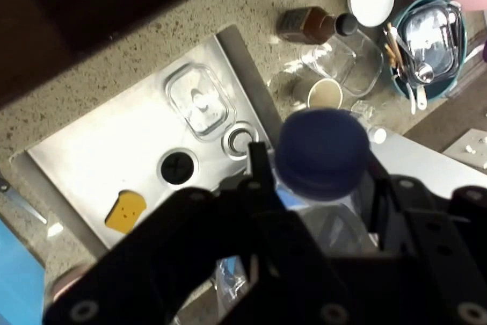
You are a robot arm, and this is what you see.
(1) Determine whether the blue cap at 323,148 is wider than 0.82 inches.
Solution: yes
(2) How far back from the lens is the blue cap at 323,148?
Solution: approximately 14.0 centimetres
